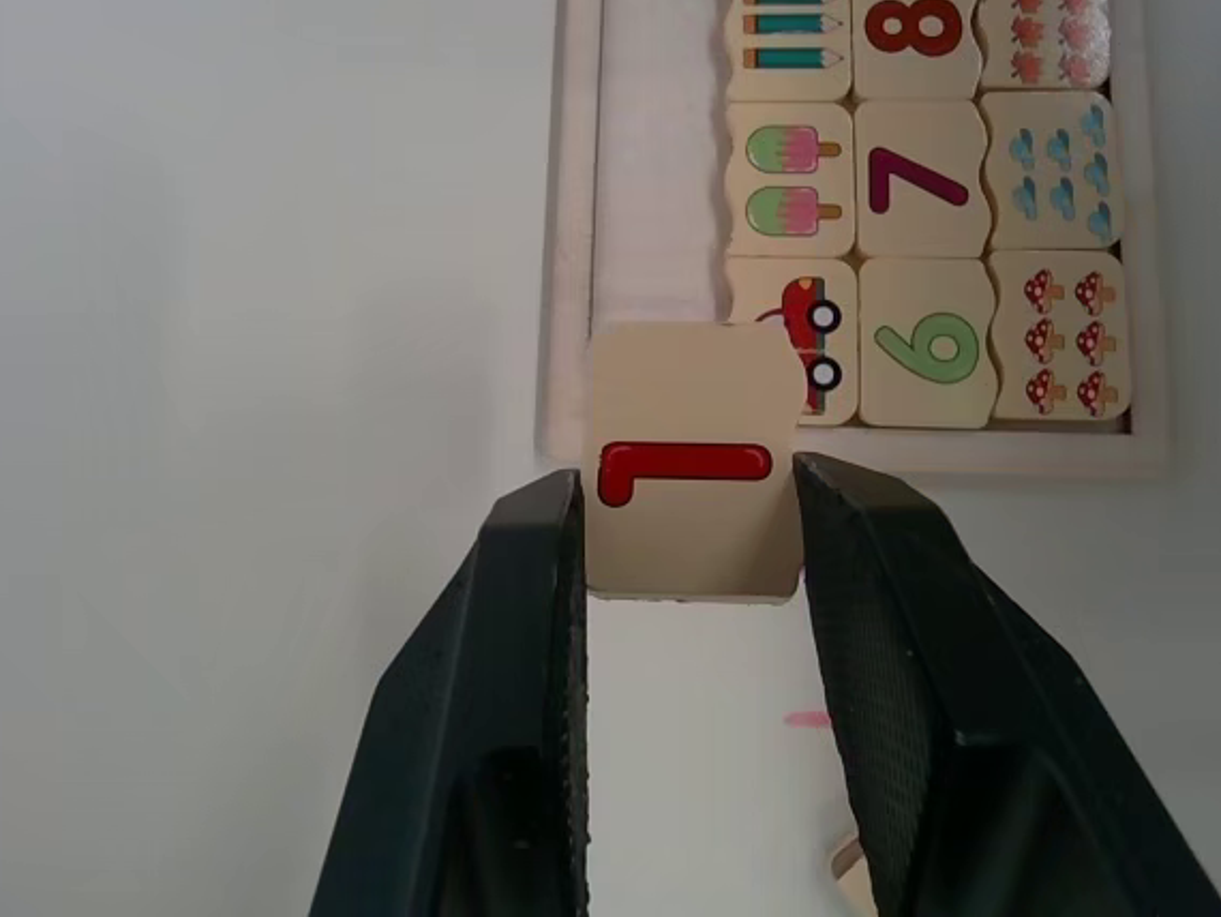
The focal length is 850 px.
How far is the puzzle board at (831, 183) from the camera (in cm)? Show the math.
Actual span ≈ 13.0 cm
Edges: (551, 183), (1151, 183)
Span in pixels = 1151 - 551 = 600 px
Distance = focal length × actual span / span in pixels = 850 × 13.0 / 600 = 18.4 cm
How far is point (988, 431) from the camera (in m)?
0.174
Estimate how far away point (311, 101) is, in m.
0.196
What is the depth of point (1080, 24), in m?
0.184
